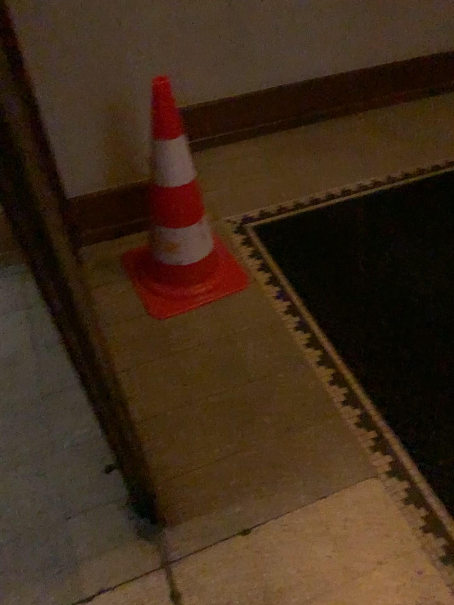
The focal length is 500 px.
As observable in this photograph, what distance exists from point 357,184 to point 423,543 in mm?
1551

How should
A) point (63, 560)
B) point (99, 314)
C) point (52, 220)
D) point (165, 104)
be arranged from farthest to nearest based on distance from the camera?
1. point (99, 314)
2. point (165, 104)
3. point (63, 560)
4. point (52, 220)

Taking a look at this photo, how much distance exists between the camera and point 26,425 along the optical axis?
59.2 inches

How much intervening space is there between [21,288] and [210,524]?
1.12 meters

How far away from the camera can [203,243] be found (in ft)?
5.85

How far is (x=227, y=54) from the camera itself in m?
2.26

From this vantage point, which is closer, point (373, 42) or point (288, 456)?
point (288, 456)

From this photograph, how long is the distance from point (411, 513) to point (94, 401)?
95 centimetres

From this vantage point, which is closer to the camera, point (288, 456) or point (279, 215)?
point (288, 456)

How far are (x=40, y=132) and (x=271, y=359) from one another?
1.26 meters

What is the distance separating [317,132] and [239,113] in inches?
17.2

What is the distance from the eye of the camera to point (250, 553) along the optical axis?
4.12 feet

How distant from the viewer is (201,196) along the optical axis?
2.22m

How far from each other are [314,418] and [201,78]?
5.32ft

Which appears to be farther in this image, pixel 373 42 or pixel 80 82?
pixel 373 42

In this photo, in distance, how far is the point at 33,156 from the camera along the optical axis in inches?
19.5

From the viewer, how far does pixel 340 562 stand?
48.9 inches

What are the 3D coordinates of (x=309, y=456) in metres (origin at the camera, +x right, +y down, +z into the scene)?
(0.24, 0.46, 1.42)

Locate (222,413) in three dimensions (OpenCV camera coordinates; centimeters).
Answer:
(-1, 36, 152)

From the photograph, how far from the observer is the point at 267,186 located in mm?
2297

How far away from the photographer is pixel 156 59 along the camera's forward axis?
6.11ft

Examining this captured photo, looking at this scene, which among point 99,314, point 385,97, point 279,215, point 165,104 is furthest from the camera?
point 385,97

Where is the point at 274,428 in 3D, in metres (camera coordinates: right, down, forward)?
(0.14, 0.39, 1.48)
